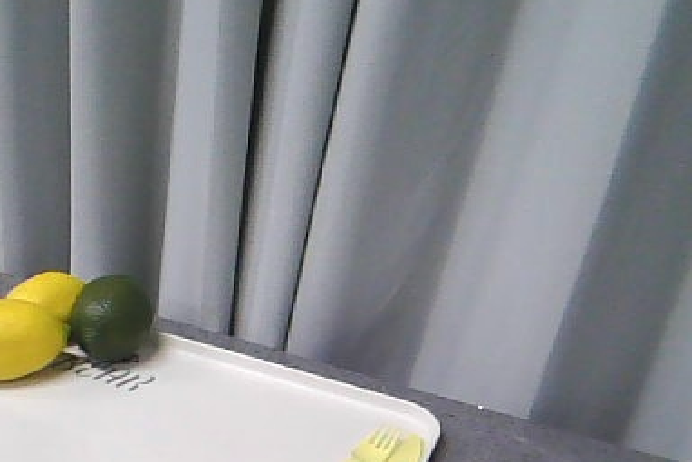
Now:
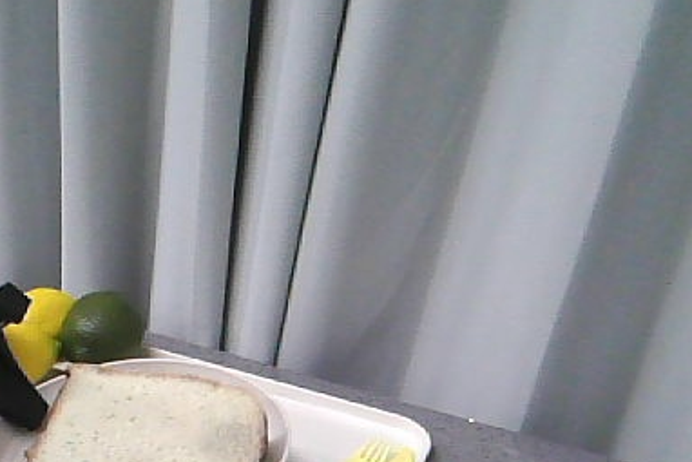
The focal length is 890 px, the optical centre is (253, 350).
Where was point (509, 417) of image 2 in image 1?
[519, 405]
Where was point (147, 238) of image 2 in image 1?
[157, 223]
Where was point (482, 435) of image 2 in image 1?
[492, 422]
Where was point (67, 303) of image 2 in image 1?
[77, 287]
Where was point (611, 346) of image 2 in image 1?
[622, 335]
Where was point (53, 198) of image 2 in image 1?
[63, 183]
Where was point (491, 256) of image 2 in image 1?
[503, 243]
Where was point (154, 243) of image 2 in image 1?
[164, 229]
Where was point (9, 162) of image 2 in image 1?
[19, 146]
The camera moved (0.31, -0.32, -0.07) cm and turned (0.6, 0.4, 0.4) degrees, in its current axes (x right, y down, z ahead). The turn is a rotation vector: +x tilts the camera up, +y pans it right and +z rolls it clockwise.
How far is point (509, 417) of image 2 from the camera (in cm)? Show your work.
Same point in image 1: (519, 405)
Lens distortion: small
Corrected for the turn = (519, 405) rotated by (-0.6, -0.4, -0.4) degrees = (513, 412)
Disparity in y = 412 - 417 = -5 px, too small to triangulate
Depth by eye ≈ 75.2 cm
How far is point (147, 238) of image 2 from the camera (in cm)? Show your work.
Same point in image 1: (157, 223)
Lens distortion: small
Corrected for the turn = (157, 223) rotated by (-0.6, -0.4, -0.4) degrees = (150, 233)
Disparity in y = 233 - 238 = -5 px, too small to triangulate
Depth by eye ≈ 84.1 cm
